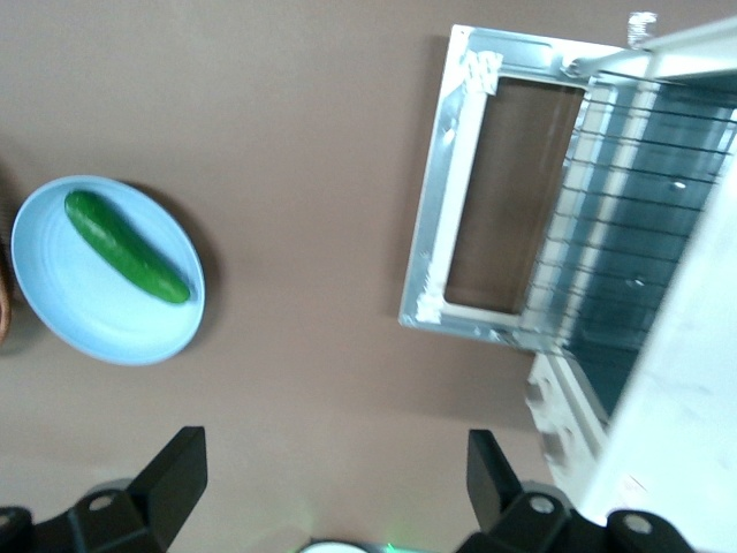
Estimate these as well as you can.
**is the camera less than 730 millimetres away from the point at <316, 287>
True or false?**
True.

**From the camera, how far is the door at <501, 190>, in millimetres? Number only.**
458

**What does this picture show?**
It shows a robot gripper's view of a tabletop with a cucumber on a plate and an open toaster oven.

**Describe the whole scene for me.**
A green cucumber rests on a light blue plate on a plain beige surface. To the right is a white toaster oven with its windowed door open and a wire rack inside. Two black gripper fingers reach in from the bottom of the view.

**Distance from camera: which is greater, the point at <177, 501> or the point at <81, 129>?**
point at <81, 129>

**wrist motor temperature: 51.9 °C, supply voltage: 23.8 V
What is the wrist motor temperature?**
The wrist motor temperature is 51.9 °C.

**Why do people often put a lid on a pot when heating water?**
A lid keeps heat and steam in, so the water boils sooner.

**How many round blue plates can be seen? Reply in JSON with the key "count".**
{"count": 1}

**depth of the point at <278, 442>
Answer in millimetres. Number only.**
603

